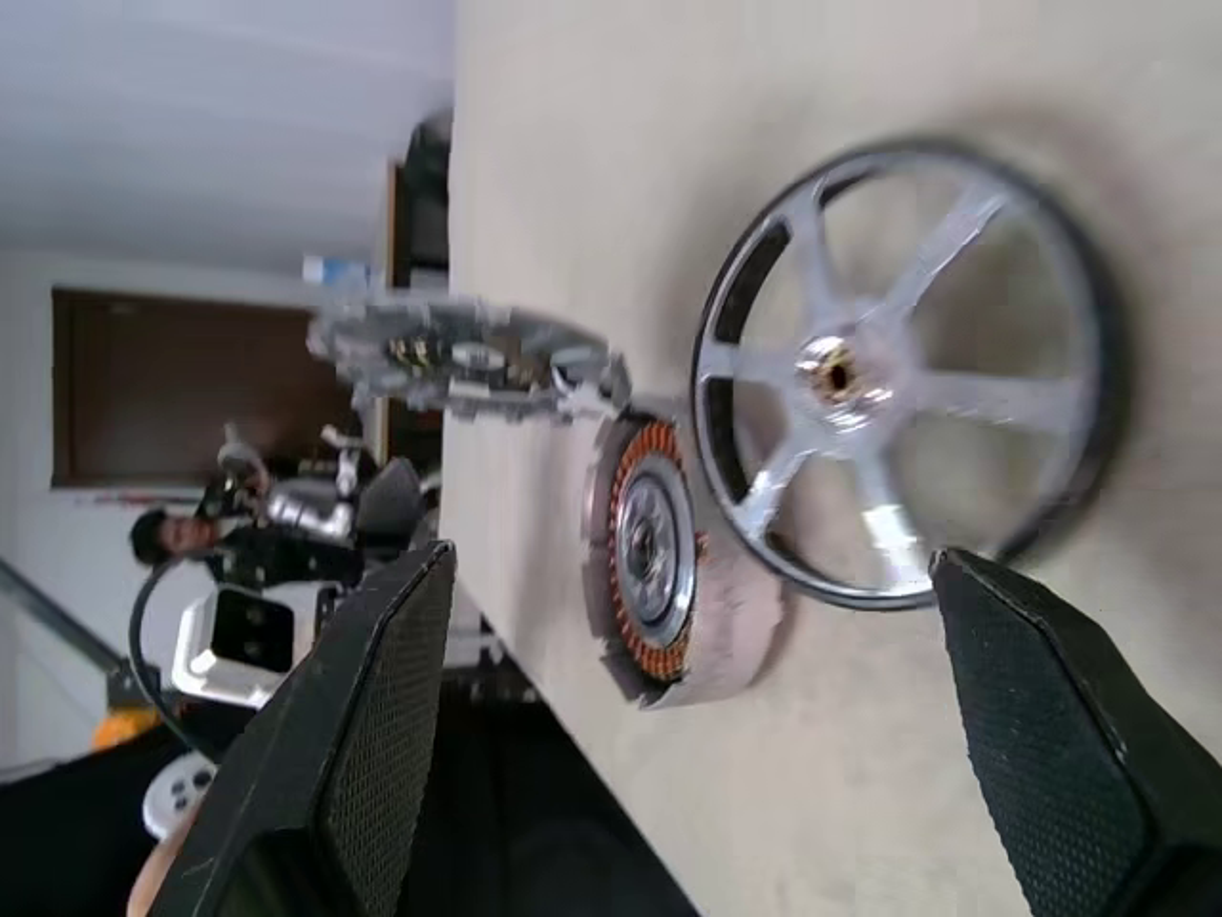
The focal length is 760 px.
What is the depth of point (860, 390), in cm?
13.2
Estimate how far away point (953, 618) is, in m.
0.097
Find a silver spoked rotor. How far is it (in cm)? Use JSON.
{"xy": [860, 381], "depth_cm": 13.2}
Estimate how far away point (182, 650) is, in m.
0.341
